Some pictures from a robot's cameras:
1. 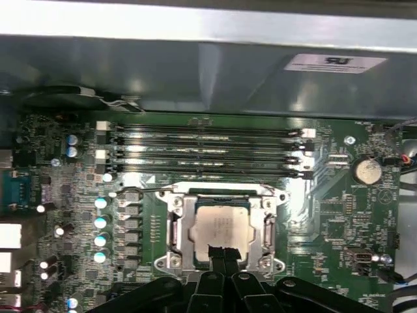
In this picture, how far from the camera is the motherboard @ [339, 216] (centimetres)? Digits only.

20.8

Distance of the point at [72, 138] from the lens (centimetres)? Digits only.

19.3

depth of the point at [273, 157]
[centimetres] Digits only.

20.2

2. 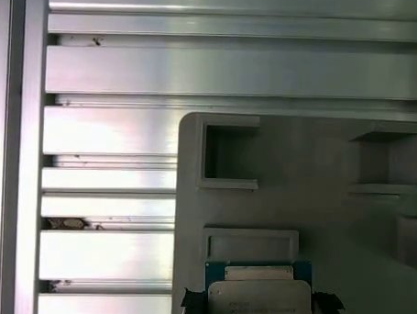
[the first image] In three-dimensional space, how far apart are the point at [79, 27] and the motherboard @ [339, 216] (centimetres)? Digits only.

21.8

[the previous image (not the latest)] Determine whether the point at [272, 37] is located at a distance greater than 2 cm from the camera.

Yep.

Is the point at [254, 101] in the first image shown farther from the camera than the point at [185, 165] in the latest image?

Nope.

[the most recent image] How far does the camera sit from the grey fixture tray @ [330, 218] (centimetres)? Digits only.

22.3

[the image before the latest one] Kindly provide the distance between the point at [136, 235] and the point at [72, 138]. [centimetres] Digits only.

8.7

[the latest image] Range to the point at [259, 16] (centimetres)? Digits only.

24.2

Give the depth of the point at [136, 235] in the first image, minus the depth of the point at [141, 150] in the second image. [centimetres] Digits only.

-4.1

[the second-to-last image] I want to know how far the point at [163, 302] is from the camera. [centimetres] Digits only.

9.8

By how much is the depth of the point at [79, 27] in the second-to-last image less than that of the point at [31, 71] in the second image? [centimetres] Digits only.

19.5

